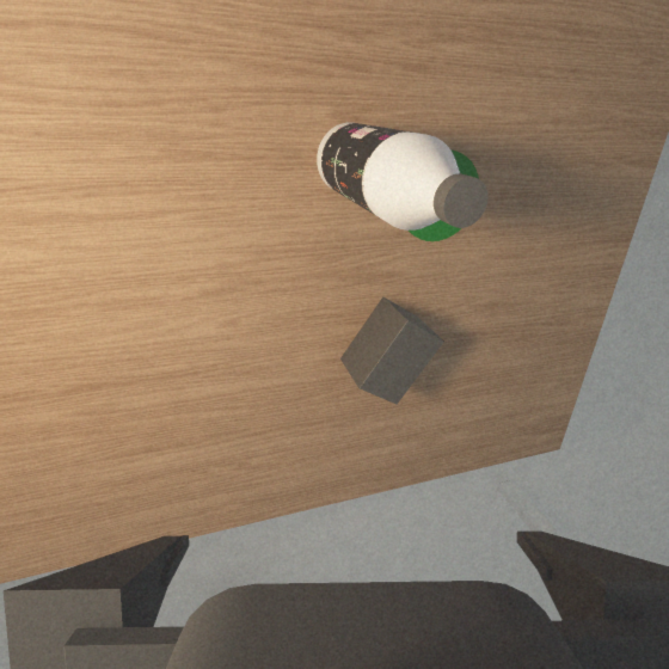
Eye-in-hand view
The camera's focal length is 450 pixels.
* **camera depth of the bottle near column 399, row 176:** 29.6 cm.
* **viewer distance to the block near column 390, row 351:** 48.7 cm.
* **Euclidean distance the block near column 390, row 351 to the bottle near column 399, row 176:** 22.8 cm.
* **viewer distance to the spot at column 318, row 111:** 41.8 cm.
* **front-most of the spot at column 482, row 528, the spot at column 206, row 363:** The spot at column 206, row 363.
* **the spot at column 163, row 301-the spot at column 276, row 565 closer to camera:** The spot at column 163, row 301.
* **closer: the spot at column 368, row 169 or the spot at column 215, row 286:** The spot at column 368, row 169.
* **dist the spot at column 276, row 565 to the spot at column 215, row 286:** 159.9 cm.
